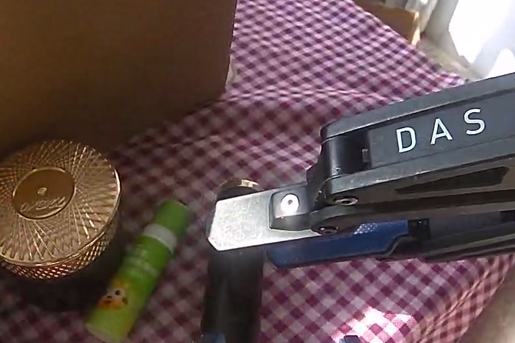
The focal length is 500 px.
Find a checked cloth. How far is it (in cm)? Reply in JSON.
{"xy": [334, 57], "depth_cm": 29.5}
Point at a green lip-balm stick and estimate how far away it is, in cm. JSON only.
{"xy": [141, 273], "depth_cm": 18.0}
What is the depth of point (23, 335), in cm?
17.1
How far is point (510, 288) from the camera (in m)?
0.250
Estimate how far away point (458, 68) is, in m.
1.098
